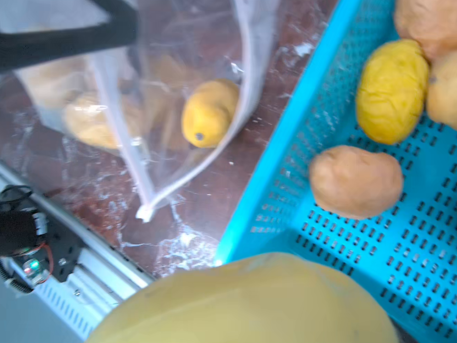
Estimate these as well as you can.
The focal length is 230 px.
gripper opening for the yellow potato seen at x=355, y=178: 8.1 centimetres
